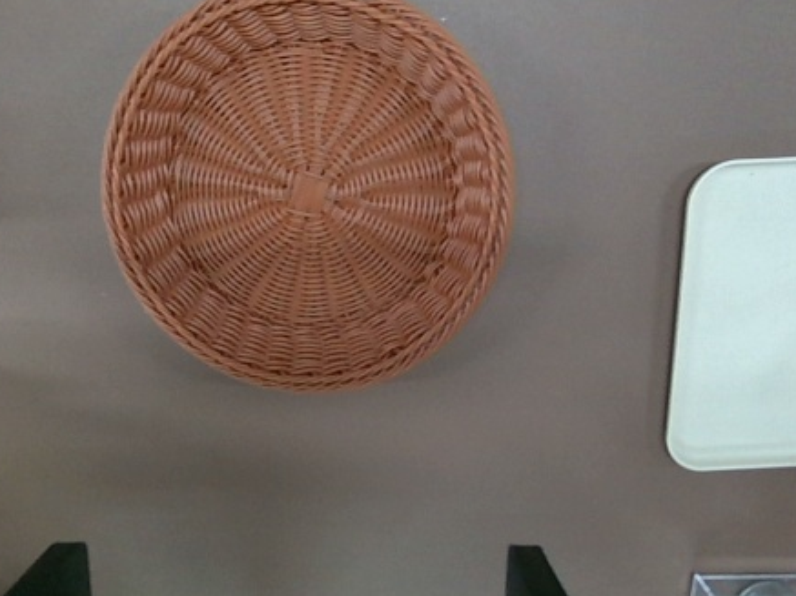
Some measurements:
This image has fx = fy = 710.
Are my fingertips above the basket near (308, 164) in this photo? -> no
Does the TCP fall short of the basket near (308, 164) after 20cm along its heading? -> yes
